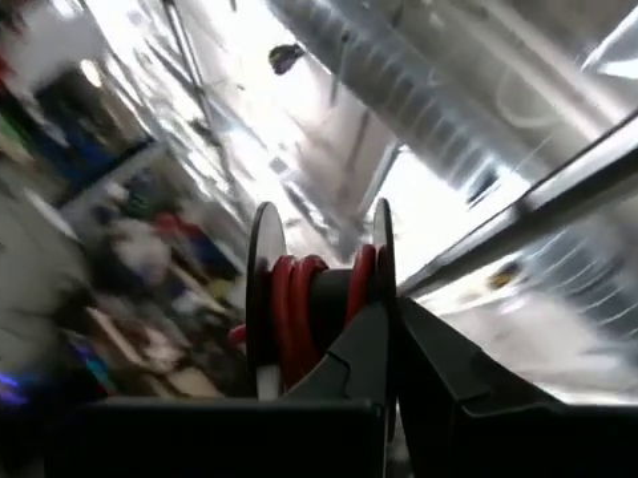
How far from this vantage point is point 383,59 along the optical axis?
2.543 meters

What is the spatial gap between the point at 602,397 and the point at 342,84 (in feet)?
11.127

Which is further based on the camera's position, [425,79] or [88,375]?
[425,79]

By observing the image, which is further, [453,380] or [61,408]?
[61,408]

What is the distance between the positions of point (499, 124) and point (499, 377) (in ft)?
8.887

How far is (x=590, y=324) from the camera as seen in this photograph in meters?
2.637

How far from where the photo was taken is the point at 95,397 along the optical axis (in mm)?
2130

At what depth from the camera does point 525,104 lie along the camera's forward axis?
2267mm

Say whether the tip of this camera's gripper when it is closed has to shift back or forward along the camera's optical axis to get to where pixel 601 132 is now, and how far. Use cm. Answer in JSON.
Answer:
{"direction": "forward", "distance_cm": 192.7}

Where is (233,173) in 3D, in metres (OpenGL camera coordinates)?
(-1.134, 0.878, -5.829)

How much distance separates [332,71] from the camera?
9.637 feet

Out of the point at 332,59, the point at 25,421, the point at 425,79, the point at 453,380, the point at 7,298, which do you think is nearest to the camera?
the point at 453,380

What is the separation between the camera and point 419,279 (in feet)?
11.300

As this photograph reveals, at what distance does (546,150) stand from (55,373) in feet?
9.402

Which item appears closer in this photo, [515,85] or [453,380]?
[453,380]

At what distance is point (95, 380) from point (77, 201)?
201.1 centimetres

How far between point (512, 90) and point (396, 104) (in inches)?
27.58

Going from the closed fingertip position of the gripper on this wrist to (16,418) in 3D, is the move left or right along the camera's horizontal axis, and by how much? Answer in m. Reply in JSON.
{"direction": "left", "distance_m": 1.476}

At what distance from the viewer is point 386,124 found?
2875 mm

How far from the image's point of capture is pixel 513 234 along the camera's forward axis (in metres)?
2.032

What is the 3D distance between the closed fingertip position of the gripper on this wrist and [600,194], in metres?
1.642

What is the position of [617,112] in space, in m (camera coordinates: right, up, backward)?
(1.386, 0.590, -1.905)

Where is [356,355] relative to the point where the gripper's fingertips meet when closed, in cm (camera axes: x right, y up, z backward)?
(-1.0, 0.0, 3.7)

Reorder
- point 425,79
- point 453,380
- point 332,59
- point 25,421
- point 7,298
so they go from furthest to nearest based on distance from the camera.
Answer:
point 7,298 > point 332,59 > point 425,79 > point 25,421 > point 453,380

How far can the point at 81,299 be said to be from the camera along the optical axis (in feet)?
12.554

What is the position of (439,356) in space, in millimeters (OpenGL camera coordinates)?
(20, -20, -70)

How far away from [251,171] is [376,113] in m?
3.182
